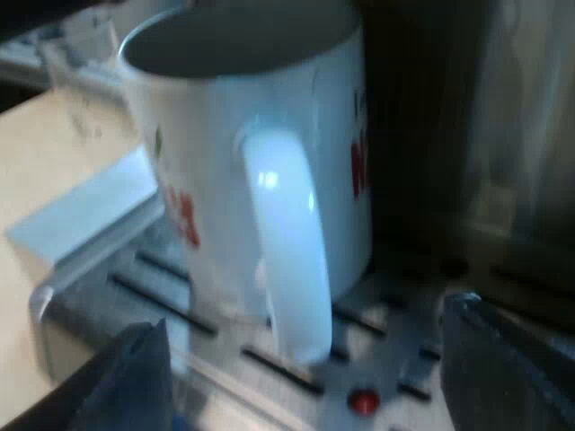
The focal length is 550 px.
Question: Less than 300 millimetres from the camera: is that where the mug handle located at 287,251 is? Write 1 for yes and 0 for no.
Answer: 1

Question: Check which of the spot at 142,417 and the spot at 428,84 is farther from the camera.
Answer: spot at 428,84

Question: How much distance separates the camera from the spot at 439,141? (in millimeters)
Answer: 218

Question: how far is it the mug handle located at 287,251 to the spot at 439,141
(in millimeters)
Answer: 109

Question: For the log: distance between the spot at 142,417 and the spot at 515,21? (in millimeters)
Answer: 161

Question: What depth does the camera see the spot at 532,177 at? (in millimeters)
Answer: 205

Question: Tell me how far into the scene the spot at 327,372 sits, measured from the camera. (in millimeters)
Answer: 184

